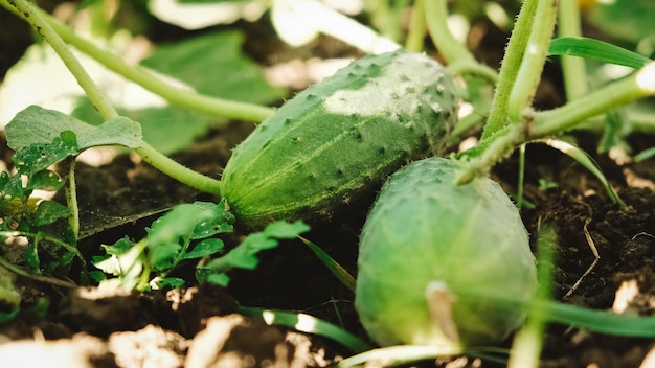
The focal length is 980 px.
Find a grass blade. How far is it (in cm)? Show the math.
Location: (307, 326)
Edge pixels: (241, 306), (369, 345)
Size in pixels = sqrt((369 - 241)**2 + (345 - 306)**2) = 134 px
Real size ~ 4.5 cm
Distance from the camera = focal length * real size / size in pixels = 980 * 4.5 / 134 = 32.9 cm
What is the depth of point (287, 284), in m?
0.379
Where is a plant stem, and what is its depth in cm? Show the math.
Location: (178, 170)
Edge pixels: (136, 148), (220, 192)
Size in pixels = sqrt((220 - 136)**2 + (192 - 148)**2) = 95 px
Real size ~ 3.8 cm
Distance from the camera = focal length * real size / size in pixels = 980 * 3.8 / 95 = 39.2 cm
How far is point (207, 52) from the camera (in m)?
0.581
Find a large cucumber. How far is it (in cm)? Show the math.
Location: (341, 138)
Edge pixels: (228, 203), (450, 77)
Size in pixels = sqrt((450 - 228)**2 + (203 - 77)**2) = 255 px
Real size ~ 9.8 cm
Distance from the camera = focal length * real size / size in pixels = 980 * 9.8 / 255 = 37.7 cm
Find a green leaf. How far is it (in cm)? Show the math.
Location: (215, 67)
Edge pixels: (156, 48), (286, 92)
Size in pixels = sqrt((286 - 156)**2 + (92 - 48)**2) = 137 px
Real size ~ 7.9 cm
Distance from the camera = focal length * real size / size in pixels = 980 * 7.9 / 137 = 56.5 cm
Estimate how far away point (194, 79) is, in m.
0.555
